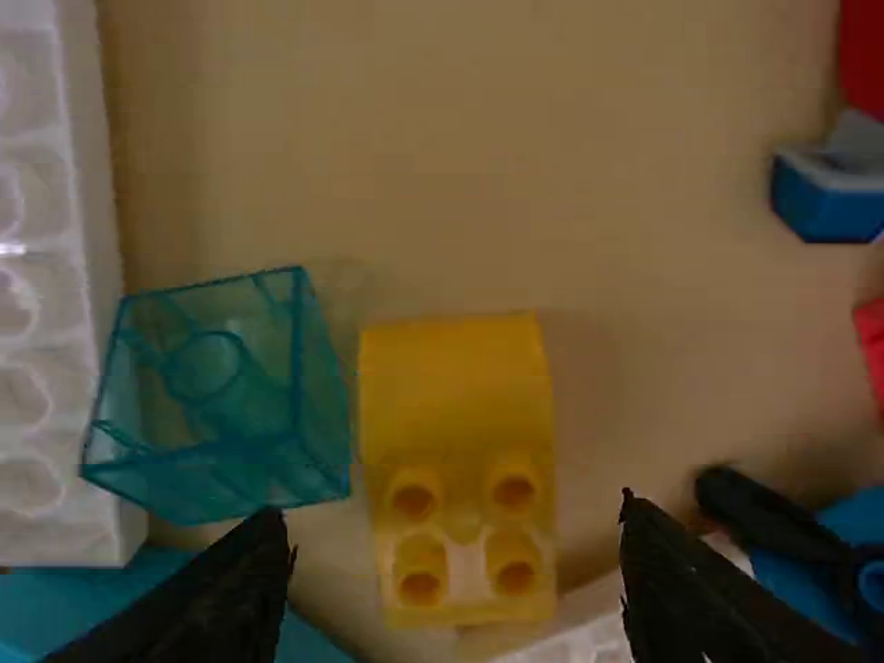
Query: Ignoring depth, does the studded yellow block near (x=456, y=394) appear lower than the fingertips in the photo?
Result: no
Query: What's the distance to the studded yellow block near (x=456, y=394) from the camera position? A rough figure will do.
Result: 4 inches
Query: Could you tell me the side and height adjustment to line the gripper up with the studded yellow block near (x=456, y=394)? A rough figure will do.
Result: left 0 inches, then up 1 inch
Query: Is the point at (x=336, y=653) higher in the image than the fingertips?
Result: no
